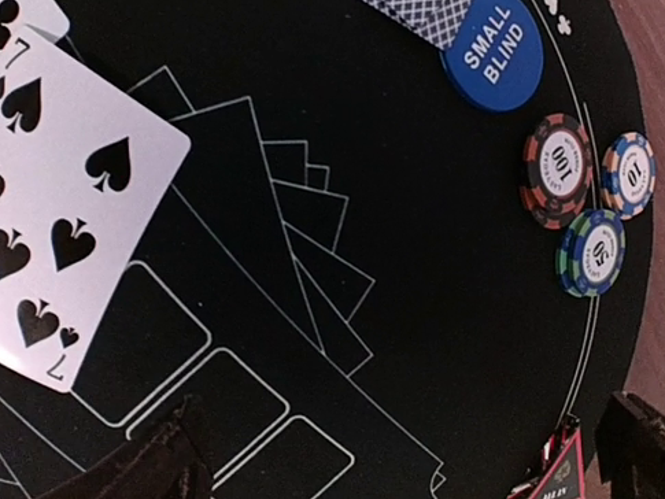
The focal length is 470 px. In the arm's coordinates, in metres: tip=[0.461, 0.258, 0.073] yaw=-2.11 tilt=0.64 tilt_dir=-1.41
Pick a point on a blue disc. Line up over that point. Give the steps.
Blue disc: at (494, 62)
Going straight down, the gripper lands at: (322, 352)
Gap right in the picture ≈ 0.065 m
Gap up in the picture ≈ 0.096 m
Picture right, in the arm's axes = (cos(yaw), sin(yaw)) = (cos(-2.11), sin(-2.11)) = (-0.513, -0.858)
Picture up, in the arm's axes = (-sin(yaw), cos(yaw)) = (0.858, -0.513)
Move = gap right × picture right + gap up × picture up = 0.065 × (-0.513, -0.858) + 0.096 × (0.858, -0.513) = (0.049, -0.105) m
Goal = tip + move = (0.461, 0.258) + (0.049, -0.105) = (0.510, 0.153) m
Length of the move = √(0.049² + (-0.105)²) = 0.116 m
Lined up before moving (within 0.02 m)? 0.116 ≥ 0.02, so no
